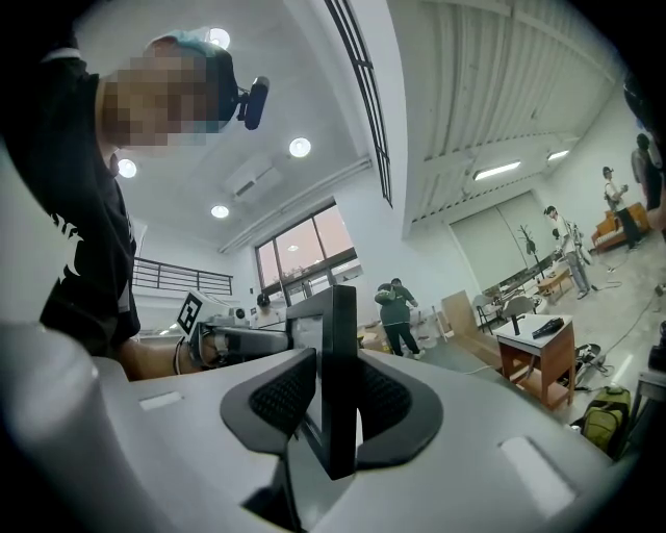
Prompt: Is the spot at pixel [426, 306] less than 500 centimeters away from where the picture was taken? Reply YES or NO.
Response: YES

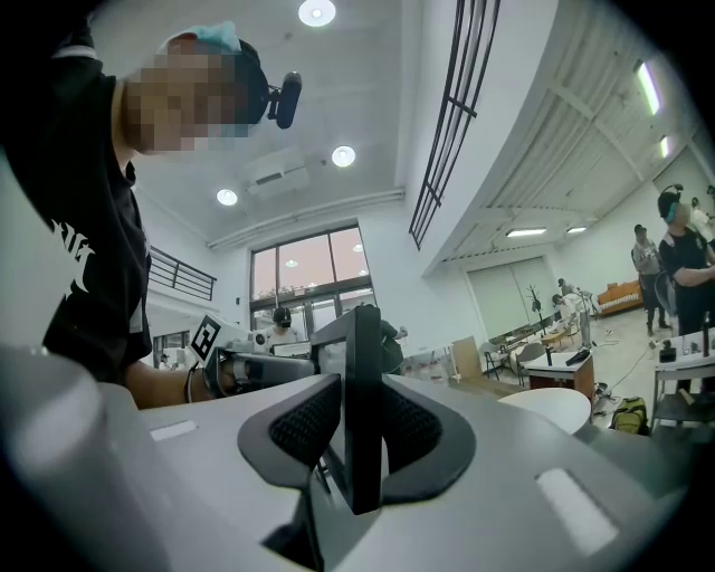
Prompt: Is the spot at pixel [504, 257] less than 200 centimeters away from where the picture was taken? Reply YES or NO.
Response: NO

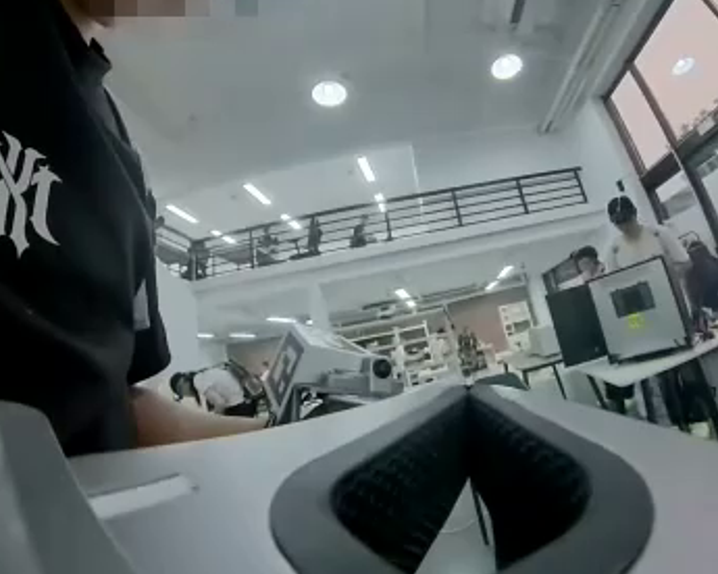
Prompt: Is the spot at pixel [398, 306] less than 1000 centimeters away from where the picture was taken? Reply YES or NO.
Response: YES

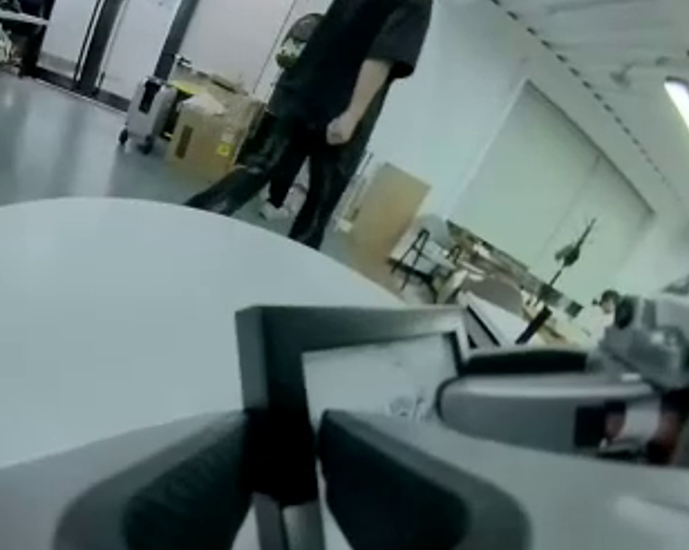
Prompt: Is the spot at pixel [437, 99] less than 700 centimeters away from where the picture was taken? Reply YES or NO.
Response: YES

